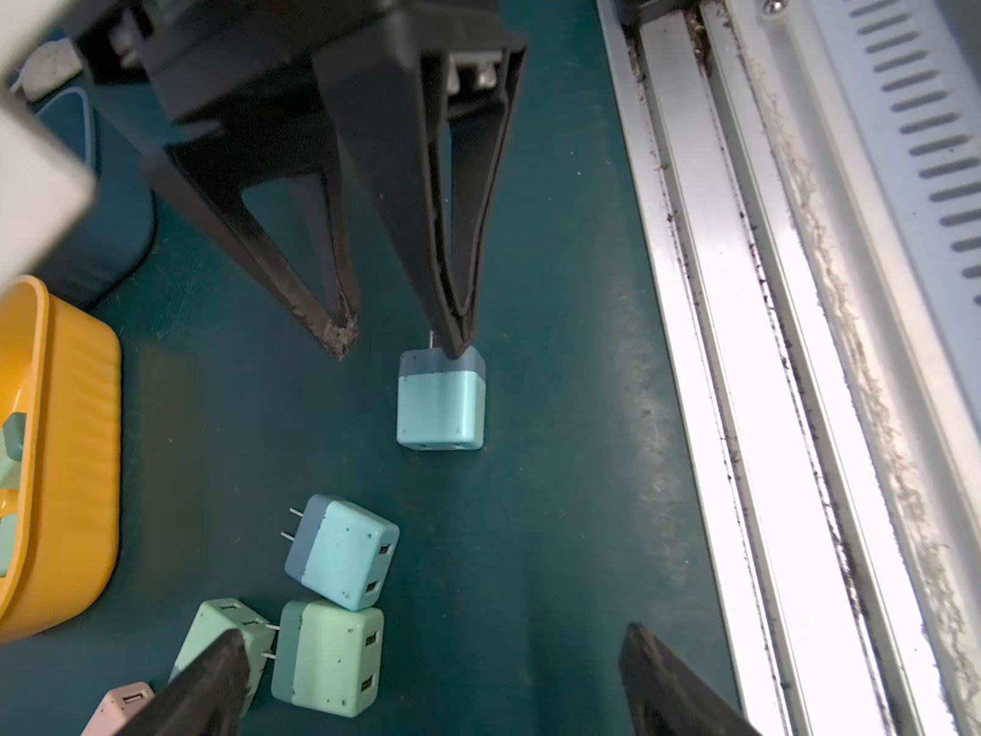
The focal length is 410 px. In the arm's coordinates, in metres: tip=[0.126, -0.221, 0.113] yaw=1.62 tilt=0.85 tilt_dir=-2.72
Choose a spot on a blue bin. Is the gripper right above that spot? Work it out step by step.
Blue bin: at (98, 253)
Going straight down, the gripper lands at: (521, 576)
Gap right in the picture ≈ -0.321 m
Gap up in the picture ≈ 0.219 m
Picture right, in the arm's axes = (cos(yaw), sin(yaw)) = (cos(1.62), sin(1.62)) = (-0.049, 0.999)
Picture up, in the arm's axes = (-sin(yaw), cos(yaw)) = (-0.999, -0.049)
Move = gap right × picture right + gap up × picture up = -0.321 × (-0.049, 0.999) + 0.219 × (-0.999, -0.049) = (-0.203, -0.331) m
Goal = tip + move = (0.126, -0.221) + (-0.203, -0.331) = (-0.077, -0.552) m
Distance to move = √((-0.203)² + (-0.331)²) = 0.388 m
Lined up (within 0.02 m)? 0.388 ≥ 0.02, so no
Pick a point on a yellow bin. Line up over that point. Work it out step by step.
Yellow bin: at (37, 363)
Going straight down, the gripper lands at: (521, 576)
Gap right in the picture ≈ -0.286 m
Gap up in the picture ≈ 0.114 m
Picture right, in the arm's axes = (cos(yaw), sin(yaw)) = (cos(1.62), sin(1.62)) = (-0.049, 0.999)
Picture up, in the arm's axes = (-sin(yaw), cos(yaw)) = (-0.999, -0.049)
Move = gap right × picture right + gap up × picture up = -0.286 × (-0.049, 0.999) + 0.114 × (-0.999, -0.049) = (-0.100, -0.291) m
Goal = tip + move = (0.126, -0.221) + (-0.100, -0.291) = (0.026, -0.512) m
Distance to move = √((-0.100)² + (-0.291)²) = 0.308 m
Lined up already (within 0.02 m)? 0.308 ≥ 0.02, so no
